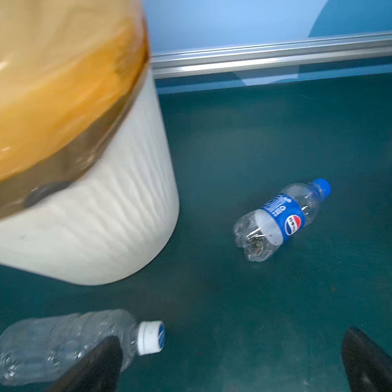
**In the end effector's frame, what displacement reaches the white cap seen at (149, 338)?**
left 8.3 centimetres / down 12.7 centimetres / forward 8.7 centimetres

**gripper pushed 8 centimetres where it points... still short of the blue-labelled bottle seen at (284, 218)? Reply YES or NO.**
YES

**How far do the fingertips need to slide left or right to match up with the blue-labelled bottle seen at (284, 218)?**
right 7.1 centimetres

